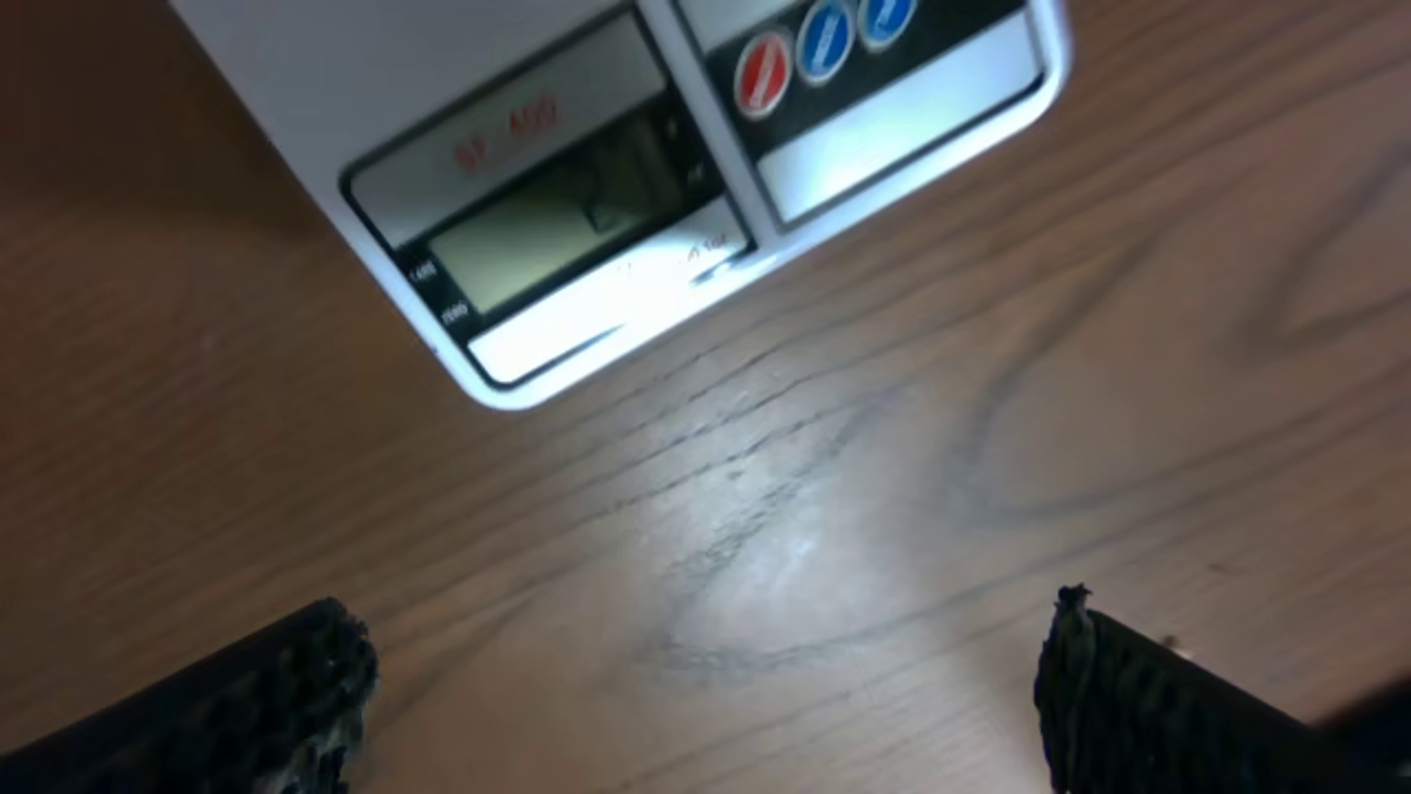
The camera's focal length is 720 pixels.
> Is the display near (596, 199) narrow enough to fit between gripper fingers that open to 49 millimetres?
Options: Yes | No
Yes
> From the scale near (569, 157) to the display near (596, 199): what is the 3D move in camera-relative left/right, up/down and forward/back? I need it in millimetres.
right 5 millimetres; down 7 millimetres; forward 4 millimetres
